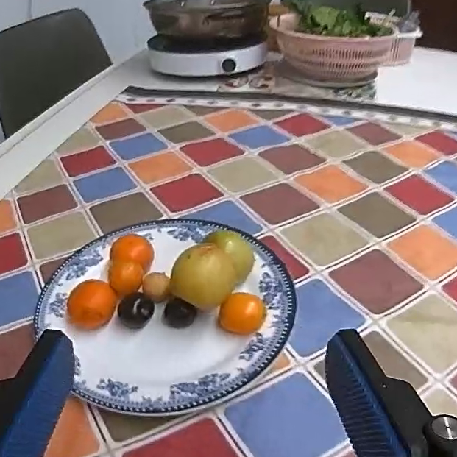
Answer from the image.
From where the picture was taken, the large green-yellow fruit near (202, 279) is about 33 cm away.
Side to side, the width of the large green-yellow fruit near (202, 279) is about 5 cm.
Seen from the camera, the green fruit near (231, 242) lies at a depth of 37 cm.
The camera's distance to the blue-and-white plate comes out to 32 cm.
